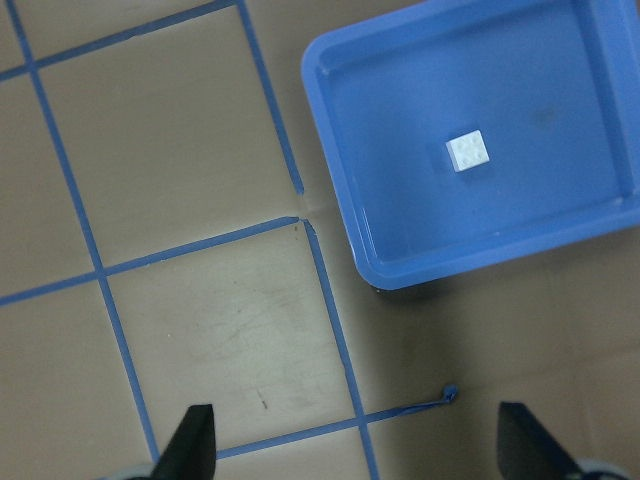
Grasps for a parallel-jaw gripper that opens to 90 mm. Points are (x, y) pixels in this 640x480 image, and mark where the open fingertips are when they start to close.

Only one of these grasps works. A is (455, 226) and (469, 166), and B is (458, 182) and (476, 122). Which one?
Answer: B

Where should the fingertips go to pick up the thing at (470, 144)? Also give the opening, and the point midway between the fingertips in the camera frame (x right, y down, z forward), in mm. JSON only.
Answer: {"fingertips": [[441, 160], [491, 143]], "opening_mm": 56, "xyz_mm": [153, -94, 500]}

